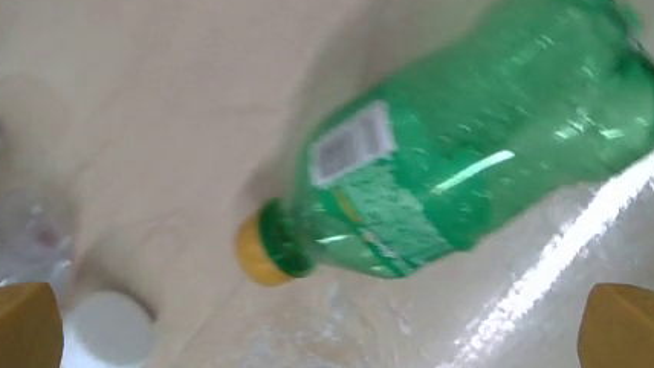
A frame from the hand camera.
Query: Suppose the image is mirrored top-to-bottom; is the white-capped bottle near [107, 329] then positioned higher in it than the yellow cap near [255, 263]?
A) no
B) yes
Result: B
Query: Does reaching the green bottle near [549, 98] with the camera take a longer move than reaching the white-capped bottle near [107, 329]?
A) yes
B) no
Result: B
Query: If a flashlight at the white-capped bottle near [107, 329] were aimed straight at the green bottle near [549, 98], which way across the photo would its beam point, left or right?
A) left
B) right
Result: B
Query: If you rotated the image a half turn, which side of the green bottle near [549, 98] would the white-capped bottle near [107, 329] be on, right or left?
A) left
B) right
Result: B
